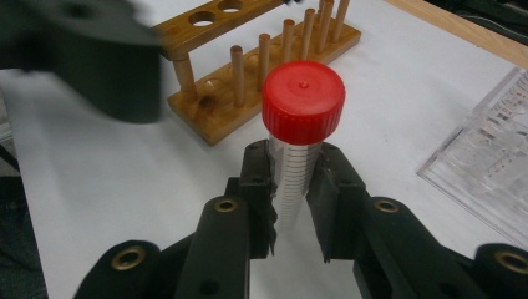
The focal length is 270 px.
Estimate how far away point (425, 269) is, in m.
0.049
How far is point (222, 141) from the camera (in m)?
0.250
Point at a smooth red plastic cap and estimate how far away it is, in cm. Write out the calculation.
Location: (303, 90)
Endpoints: (303, 61), (303, 143)
Apparent size = 143 - 61 = 82 px
Actual size ≈ 1.7 cm
Depth = focal length * actual size / apparent size = 270 * 1.7 / 82 = 5.6 cm
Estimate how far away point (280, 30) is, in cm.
36.5
